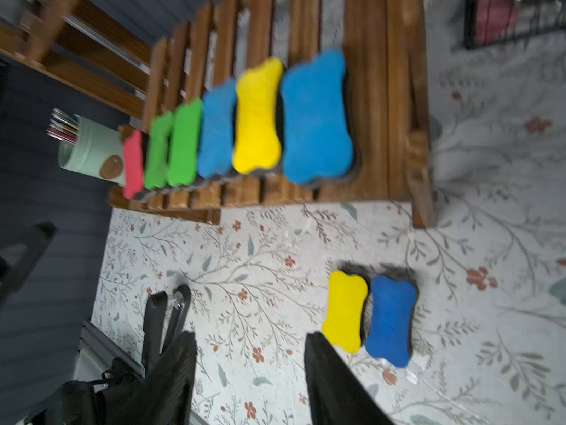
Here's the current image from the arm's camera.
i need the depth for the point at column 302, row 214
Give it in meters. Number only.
0.319
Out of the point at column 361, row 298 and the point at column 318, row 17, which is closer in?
point at column 318, row 17
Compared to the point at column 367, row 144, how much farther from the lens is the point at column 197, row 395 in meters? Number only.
0.215
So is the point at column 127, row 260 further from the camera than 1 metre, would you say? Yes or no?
No
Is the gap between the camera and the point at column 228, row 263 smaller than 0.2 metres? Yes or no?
No
